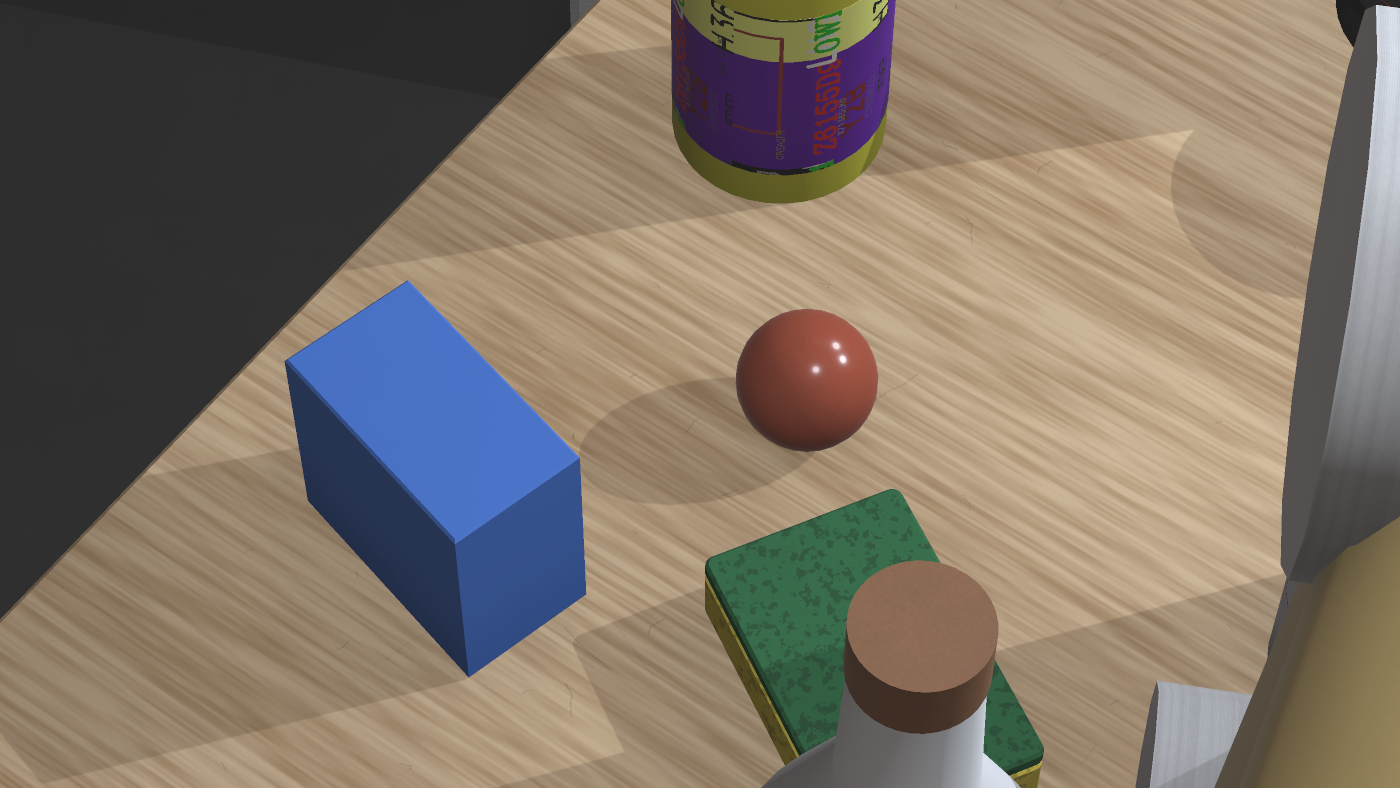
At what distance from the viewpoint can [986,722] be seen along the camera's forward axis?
3.292 ft

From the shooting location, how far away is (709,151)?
1129 millimetres

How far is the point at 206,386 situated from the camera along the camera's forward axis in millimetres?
2064

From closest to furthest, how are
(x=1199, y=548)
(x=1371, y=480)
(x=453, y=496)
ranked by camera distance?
1. (x=1371, y=480)
2. (x=453, y=496)
3. (x=1199, y=548)

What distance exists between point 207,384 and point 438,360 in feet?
3.52

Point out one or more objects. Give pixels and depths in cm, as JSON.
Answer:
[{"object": "ball", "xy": [806, 380], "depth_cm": 105.3}]

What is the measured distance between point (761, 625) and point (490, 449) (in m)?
0.10

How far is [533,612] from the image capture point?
3.415 ft

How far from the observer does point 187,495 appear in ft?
3.53

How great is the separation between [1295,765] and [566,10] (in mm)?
1804

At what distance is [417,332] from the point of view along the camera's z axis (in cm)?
101.7

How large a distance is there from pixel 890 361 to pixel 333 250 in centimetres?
105.3

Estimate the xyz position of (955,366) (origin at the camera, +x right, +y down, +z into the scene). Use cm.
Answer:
(7.9, -0.8, 110.3)

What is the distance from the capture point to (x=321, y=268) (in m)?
2.11

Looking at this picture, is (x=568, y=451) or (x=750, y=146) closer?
(x=568, y=451)

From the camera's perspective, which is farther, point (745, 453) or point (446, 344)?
point (745, 453)

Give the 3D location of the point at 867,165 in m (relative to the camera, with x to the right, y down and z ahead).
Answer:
(0.054, -0.073, 1.144)

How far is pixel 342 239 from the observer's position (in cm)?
212.3
